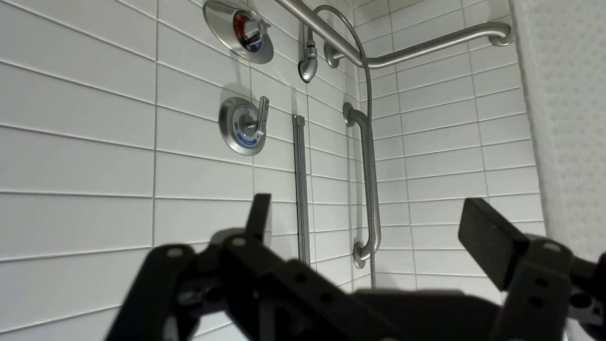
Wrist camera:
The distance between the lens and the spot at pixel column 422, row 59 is 112.6 centimeters.
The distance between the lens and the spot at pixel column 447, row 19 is 109.2 centimeters.
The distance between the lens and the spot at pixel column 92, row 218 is 45.4 centimeters.
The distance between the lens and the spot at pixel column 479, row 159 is 99.4 centimeters.
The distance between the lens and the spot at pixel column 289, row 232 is 79.6 centimeters.
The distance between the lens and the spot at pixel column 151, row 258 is 10.2 centimeters.
